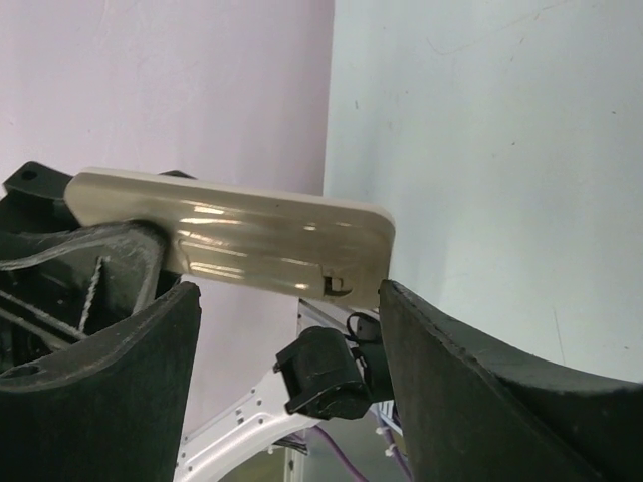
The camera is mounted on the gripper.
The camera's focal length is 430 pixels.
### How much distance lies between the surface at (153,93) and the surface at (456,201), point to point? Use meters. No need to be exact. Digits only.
0.47

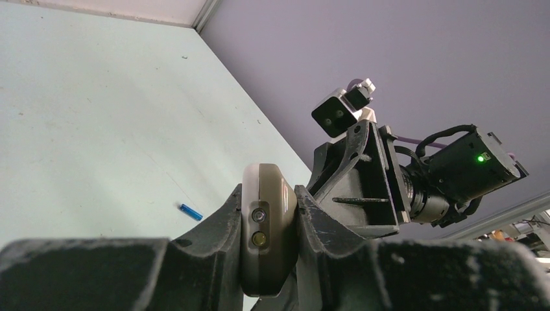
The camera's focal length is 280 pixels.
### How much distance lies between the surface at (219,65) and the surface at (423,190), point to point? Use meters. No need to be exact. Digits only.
0.76

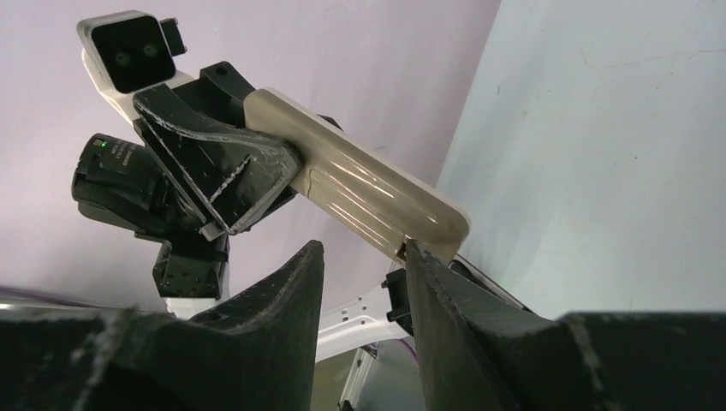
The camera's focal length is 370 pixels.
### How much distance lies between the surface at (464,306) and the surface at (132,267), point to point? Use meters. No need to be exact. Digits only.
0.75

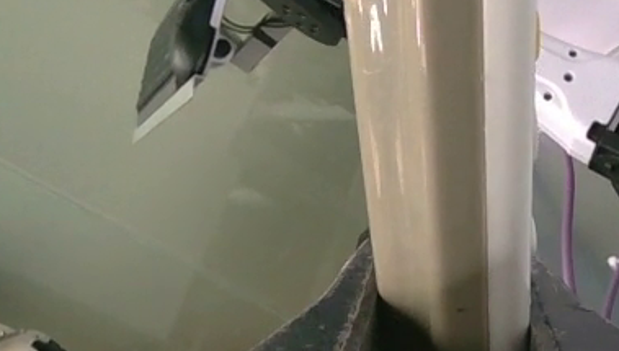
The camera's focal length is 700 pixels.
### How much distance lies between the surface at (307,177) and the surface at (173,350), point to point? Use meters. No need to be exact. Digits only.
0.74

